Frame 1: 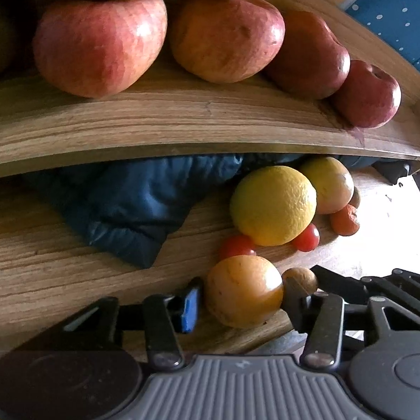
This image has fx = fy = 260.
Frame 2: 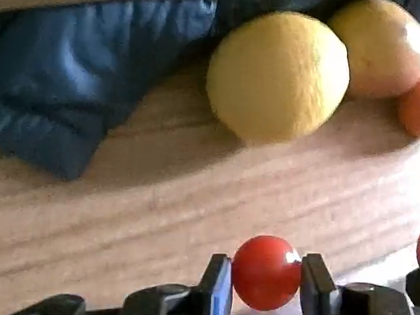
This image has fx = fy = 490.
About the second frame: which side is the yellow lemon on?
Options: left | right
right
